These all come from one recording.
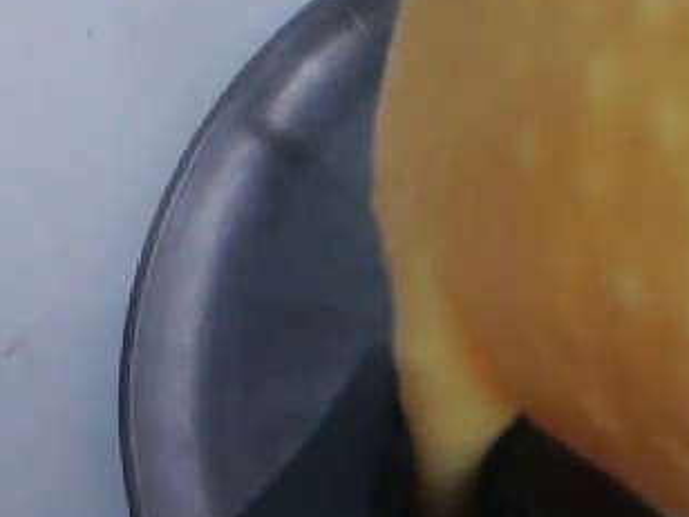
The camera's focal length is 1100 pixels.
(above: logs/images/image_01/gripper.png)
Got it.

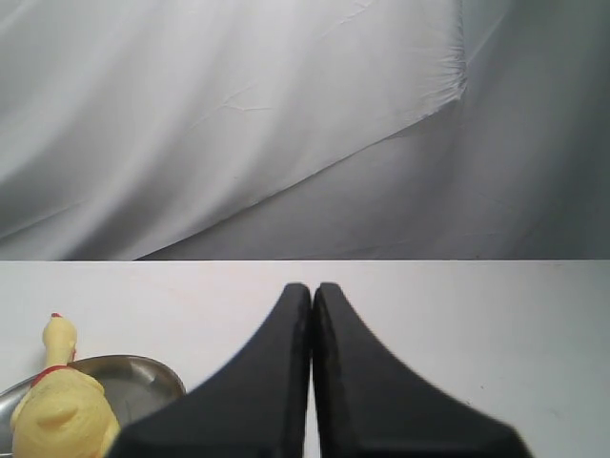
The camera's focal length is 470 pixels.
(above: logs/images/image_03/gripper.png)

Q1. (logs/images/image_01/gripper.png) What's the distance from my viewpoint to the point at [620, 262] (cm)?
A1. 7.5 cm

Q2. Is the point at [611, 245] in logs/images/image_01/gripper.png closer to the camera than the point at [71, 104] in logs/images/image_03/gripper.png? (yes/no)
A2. yes

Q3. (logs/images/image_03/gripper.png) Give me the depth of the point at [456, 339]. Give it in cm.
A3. 56.8 cm

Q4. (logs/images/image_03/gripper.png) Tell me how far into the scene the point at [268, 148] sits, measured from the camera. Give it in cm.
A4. 102.3 cm

